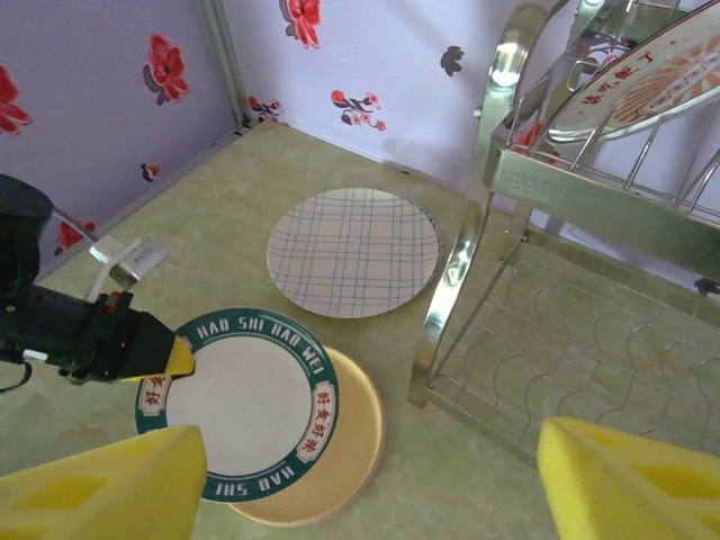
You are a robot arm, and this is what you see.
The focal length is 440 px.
Compared with the top plate at <668, 73>, the jaws are further to the left in the image.
Along the camera's depth axis, the top plate at <668, 73> relative to the yellow plate at <343, 471> is closer.
Moving the yellow plate at <343, 471> over to the top plate at <668, 73> requires a horizontal shift in the frame to the right.
The answer for where the top plate at <668, 73> is vertically in the image relative to the yellow plate at <343, 471> is up.
